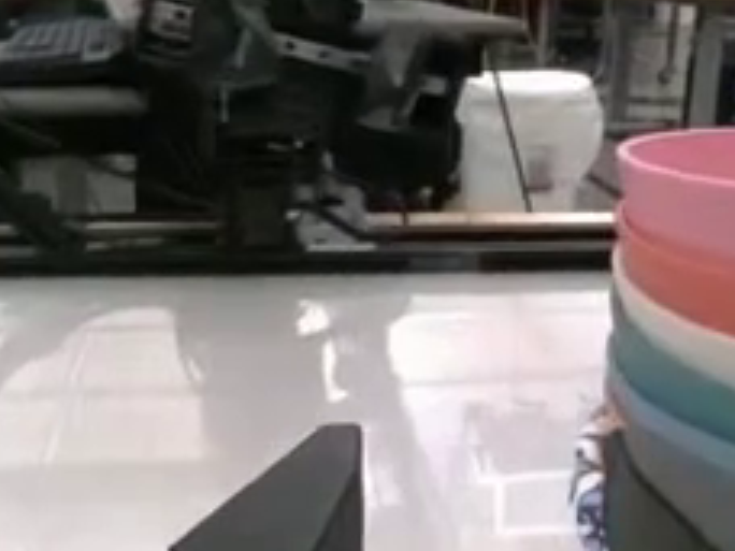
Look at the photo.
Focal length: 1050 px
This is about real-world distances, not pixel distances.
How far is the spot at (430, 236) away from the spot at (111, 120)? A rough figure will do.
approx 18 inches

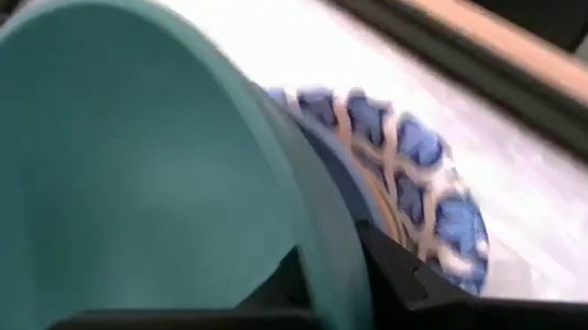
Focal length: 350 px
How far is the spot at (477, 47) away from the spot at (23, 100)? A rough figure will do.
approx 9 inches

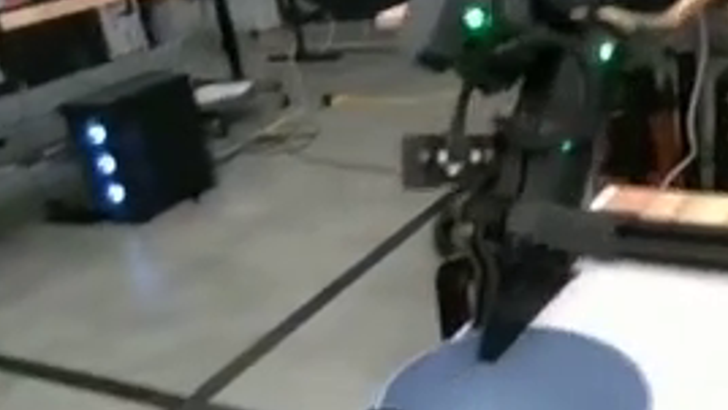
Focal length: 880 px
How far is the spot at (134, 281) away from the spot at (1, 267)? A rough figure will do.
approx 24 inches

